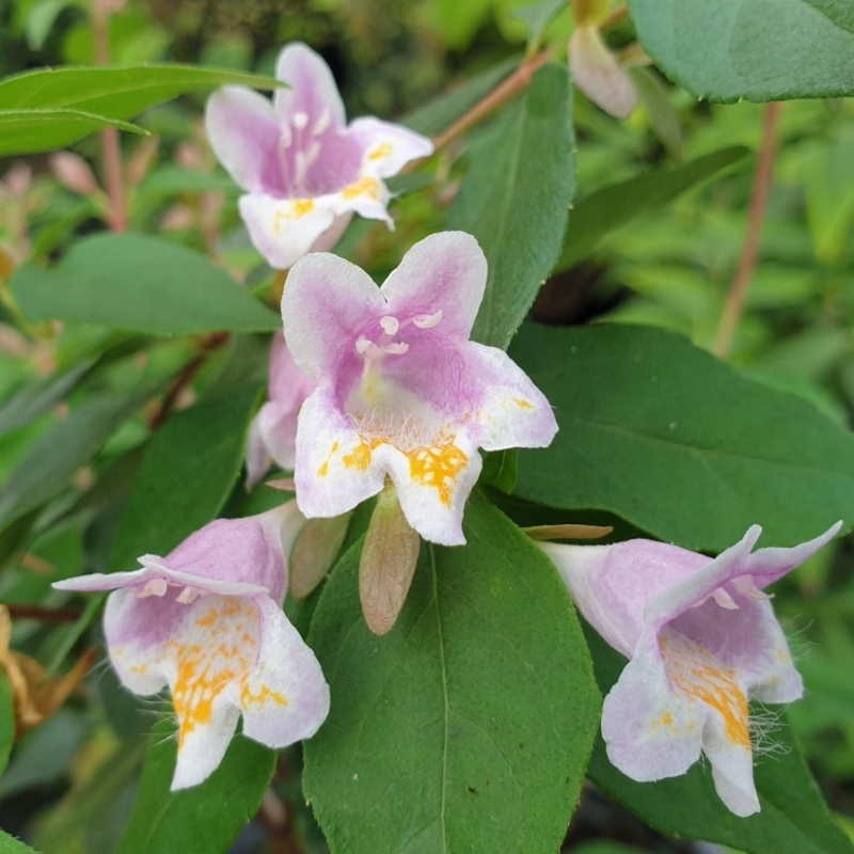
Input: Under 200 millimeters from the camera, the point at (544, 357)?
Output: Yes.
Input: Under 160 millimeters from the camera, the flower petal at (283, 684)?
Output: Yes.
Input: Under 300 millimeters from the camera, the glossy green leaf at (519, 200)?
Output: Yes.
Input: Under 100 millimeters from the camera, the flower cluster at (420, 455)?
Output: No.
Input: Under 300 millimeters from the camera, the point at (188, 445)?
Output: Yes.
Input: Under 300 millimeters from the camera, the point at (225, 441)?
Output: Yes.
